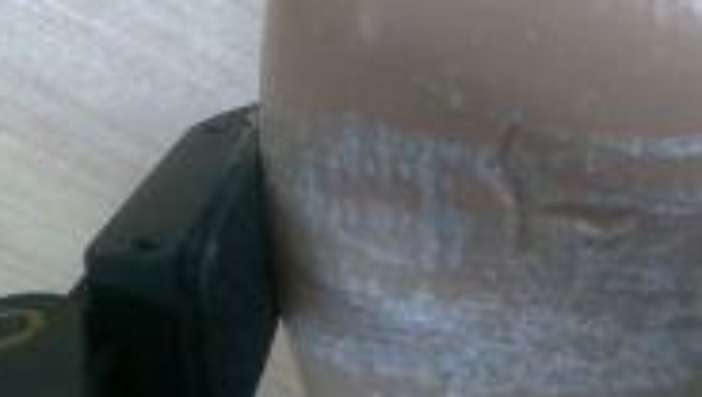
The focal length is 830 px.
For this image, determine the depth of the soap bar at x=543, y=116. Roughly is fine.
3 inches
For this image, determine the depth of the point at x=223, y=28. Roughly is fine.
5 inches
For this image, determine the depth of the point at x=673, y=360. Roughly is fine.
3 inches
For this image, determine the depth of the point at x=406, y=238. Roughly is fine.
3 inches
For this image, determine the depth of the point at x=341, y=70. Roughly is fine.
3 inches
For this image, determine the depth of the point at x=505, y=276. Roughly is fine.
3 inches
